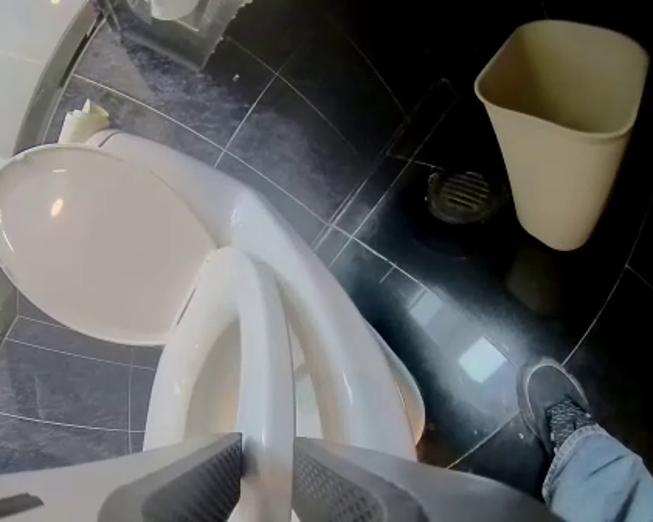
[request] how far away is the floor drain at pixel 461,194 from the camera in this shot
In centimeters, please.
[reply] 60.1
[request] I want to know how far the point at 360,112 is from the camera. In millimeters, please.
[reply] 692
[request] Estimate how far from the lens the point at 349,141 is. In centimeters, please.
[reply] 72.1
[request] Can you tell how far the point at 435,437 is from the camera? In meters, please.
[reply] 0.412
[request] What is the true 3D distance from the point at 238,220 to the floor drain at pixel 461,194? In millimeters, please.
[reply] 547
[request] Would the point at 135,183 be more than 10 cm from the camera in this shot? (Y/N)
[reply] Y
